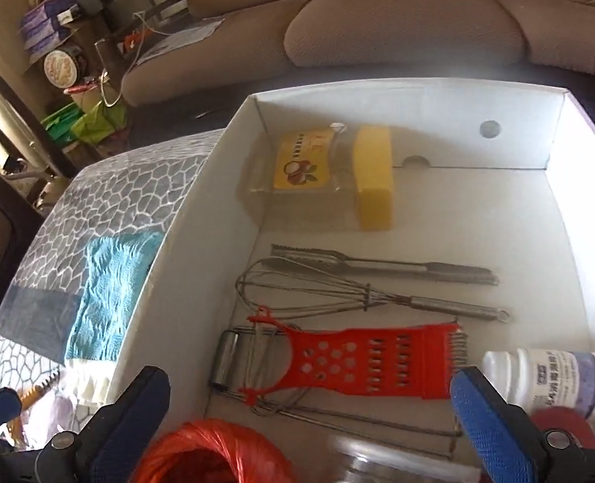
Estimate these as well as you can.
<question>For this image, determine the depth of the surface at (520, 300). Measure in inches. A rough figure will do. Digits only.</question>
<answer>9</answer>
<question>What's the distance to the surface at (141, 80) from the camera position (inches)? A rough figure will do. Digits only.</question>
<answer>37</answer>
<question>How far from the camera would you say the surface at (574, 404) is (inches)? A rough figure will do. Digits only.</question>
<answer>5</answer>
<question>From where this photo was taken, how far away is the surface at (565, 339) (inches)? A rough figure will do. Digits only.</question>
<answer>7</answer>
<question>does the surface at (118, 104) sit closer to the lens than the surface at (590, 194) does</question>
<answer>No.</answer>
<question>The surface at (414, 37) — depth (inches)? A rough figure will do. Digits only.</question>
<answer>27</answer>
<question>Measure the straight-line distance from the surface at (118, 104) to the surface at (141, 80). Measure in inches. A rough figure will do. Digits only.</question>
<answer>10</answer>
